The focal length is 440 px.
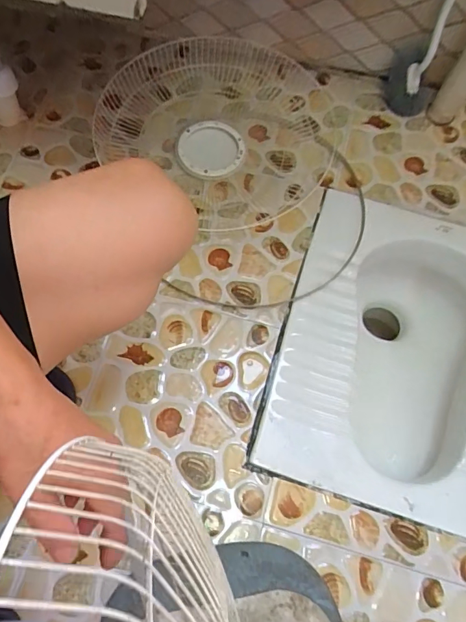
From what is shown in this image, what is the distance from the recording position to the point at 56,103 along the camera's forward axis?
2.984 feet

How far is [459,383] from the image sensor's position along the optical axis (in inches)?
30.81

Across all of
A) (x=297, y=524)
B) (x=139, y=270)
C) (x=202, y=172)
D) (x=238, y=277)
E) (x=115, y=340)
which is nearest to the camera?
(x=139, y=270)

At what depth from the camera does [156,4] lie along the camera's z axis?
3.179 ft

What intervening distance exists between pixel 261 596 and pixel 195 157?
71.6 centimetres

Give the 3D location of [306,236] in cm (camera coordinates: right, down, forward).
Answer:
(11.7, -12.1, 82.3)

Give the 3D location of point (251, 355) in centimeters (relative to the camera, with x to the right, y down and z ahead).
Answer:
(2.3, 7.6, 71.1)

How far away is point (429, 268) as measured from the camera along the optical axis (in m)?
0.90

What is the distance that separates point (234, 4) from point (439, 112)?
1.444 ft

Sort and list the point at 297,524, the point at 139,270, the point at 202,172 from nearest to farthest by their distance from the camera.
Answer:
the point at 139,270 < the point at 297,524 < the point at 202,172

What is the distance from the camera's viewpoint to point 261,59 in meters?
0.94

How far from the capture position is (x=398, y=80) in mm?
951

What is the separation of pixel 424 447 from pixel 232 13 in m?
0.88

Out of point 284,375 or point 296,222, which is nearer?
point 284,375

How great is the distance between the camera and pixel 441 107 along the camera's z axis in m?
0.97

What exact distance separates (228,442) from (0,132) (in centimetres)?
73.6

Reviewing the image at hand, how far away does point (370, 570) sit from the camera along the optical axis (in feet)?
1.92

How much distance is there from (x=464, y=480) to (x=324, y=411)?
21.2 centimetres

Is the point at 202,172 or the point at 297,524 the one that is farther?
the point at 202,172

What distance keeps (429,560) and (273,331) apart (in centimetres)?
38.3

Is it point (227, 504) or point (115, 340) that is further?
point (115, 340)

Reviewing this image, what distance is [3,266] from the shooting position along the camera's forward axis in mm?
415

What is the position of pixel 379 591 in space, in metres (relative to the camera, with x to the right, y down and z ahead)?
(0.191, 0.376, 0.584)
